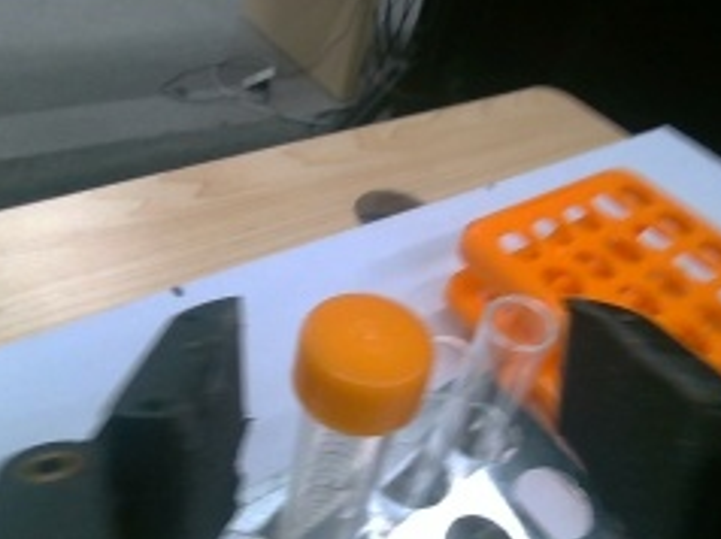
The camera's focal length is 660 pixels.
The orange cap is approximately 0.019 meters in width.
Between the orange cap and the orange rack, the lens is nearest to the orange cap.
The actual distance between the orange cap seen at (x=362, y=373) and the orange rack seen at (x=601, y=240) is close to 0.216 meters.
